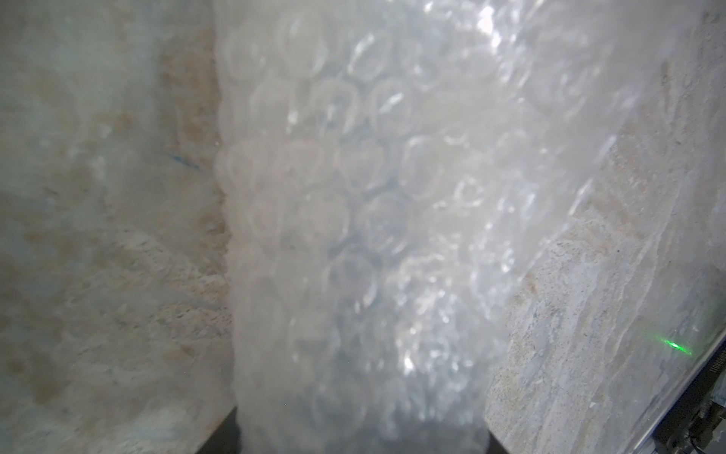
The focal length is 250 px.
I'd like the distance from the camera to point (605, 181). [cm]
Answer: About 14.9 centimetres.
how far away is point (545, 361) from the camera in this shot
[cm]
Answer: About 16.9 centimetres.
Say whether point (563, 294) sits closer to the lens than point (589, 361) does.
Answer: Yes.
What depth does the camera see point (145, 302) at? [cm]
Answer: About 8.2 centimetres.
